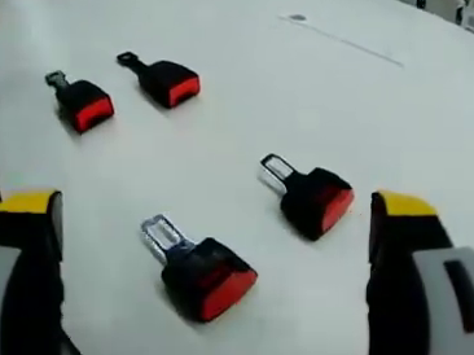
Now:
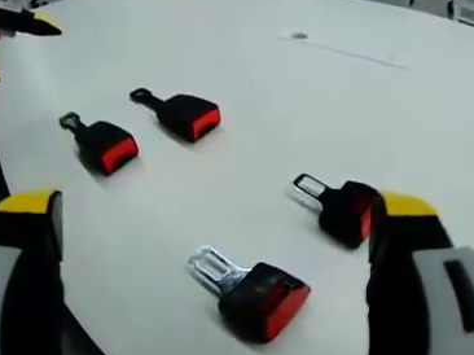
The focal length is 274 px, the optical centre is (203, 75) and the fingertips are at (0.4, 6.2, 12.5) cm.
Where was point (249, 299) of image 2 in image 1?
[191, 274]
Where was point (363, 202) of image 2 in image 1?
[329, 192]
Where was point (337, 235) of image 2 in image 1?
[296, 221]
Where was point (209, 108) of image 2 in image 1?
[189, 76]
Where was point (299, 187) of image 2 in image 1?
[266, 167]
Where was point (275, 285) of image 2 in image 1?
[219, 264]
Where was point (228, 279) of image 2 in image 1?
[176, 250]
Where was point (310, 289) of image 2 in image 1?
[256, 274]
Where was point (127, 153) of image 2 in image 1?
[102, 113]
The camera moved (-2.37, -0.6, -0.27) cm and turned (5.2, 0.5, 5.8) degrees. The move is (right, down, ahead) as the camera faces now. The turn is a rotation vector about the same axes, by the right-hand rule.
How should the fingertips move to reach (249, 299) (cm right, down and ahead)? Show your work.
In image 1: (191, 274)
Lens distortion: too large to triangulate
Estimated depth ~ 12.6 cm
Right of the camera ~ 2.8 cm
Down from the camera ~ 13.9 cm
From the fingertips = (right, down, depth) - fingertips = (2.8, 13.9, 12.6) - (0.4, 6.2, 12.5) = (2.4, 7.7, 0.1) cm
Between the fingers? no
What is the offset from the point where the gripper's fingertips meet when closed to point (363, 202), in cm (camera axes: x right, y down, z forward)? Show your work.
In image 1: (329, 192)
Lens distortion: too large to triangulate
Estimated depth ~ 17.4 cm
Right of the camera ~ 12.7 cm
Down from the camera ~ 10.2 cm
From the fingertips = (right, down, depth) - fingertips = (12.7, 10.2, 17.4) - (0.4, 6.2, 12.5) = (12.3, 4.0, 4.9) cm
Between the fingers? no
